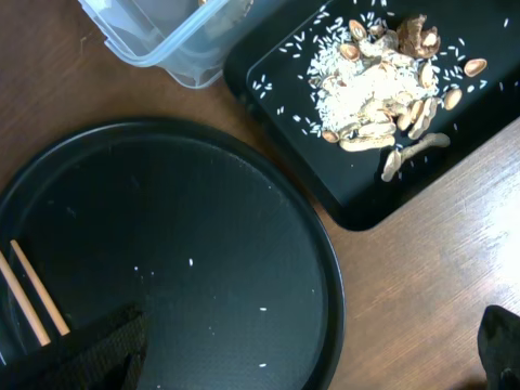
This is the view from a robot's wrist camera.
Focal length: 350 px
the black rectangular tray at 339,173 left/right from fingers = 1 in to the right
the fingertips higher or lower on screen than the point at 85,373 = higher
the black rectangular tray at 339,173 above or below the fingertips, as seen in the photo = above
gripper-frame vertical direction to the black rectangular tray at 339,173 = down
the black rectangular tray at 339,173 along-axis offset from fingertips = 9 in
